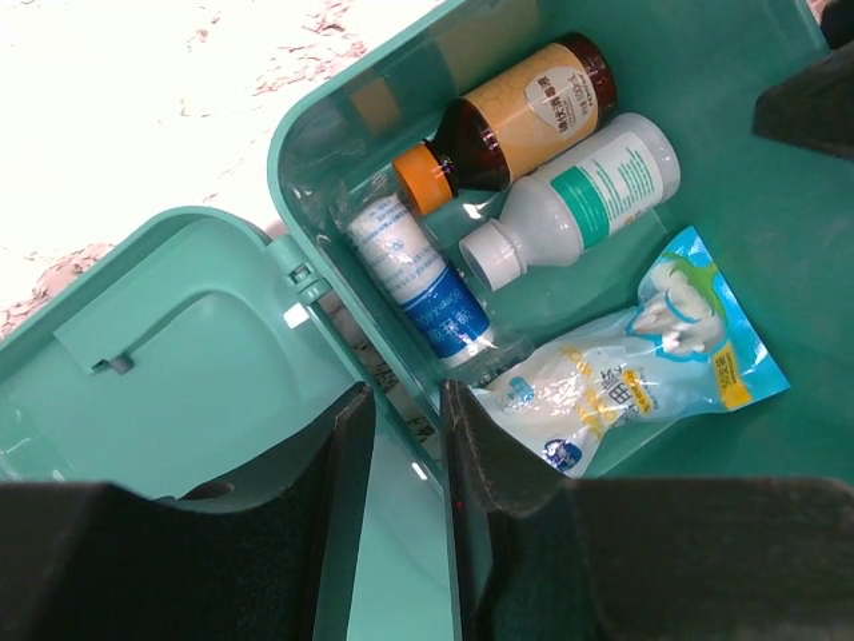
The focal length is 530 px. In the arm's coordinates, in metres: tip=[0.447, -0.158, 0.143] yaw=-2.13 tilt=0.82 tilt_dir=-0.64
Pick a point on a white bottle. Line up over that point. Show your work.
White bottle: pixel (585, 194)
Spot straight below the gripper: (405, 389)
Error right in the image ≈ 0.081 m
Error up in the image ≈ 0.071 m
Image right, in the arm's axes = (cos(yaw), sin(yaw)) = (cos(-2.13), sin(-2.13)) = (-0.531, -0.848)
Image up, in the arm's axes = (-sin(yaw), cos(yaw)) = (0.848, -0.531)
Move = error right × image right + error up × image up = 0.081 × (-0.531, -0.848) + 0.071 × (0.848, -0.531) = (0.017, -0.106) m
Goal = tip + move = (0.447, -0.158) + (0.017, -0.106) = (0.464, -0.264) m
Length of the move = √(0.017² + (-0.106)²) = 0.107 m
Lined up to begin with (within 0.02 m)? 0.107 ≥ 0.02, so no
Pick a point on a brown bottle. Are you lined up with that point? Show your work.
Brown bottle: pixel (547, 103)
Spot straight below the gripper: (405, 389)
Error right in the image ≈ 0.063 m
Error up in the image ≈ 0.108 m
Image right, in the arm's axes = (cos(yaw), sin(yaw)) = (cos(-2.13), sin(-2.13)) = (-0.531, -0.848)
Image up, in the arm's axes = (-sin(yaw), cos(yaw)) = (0.848, -0.531)
Move = error right × image right + error up × image up = 0.063 × (-0.531, -0.848) + 0.108 × (0.848, -0.531) = (0.058, -0.111) m
Goal = tip + move = (0.447, -0.158) + (0.058, -0.111) = (0.505, -0.269) m
Length of the move = √(0.058² + (-0.111)²) = 0.125 m
Lined up (within 0.02 m)? 0.125 ≥ 0.02, so no
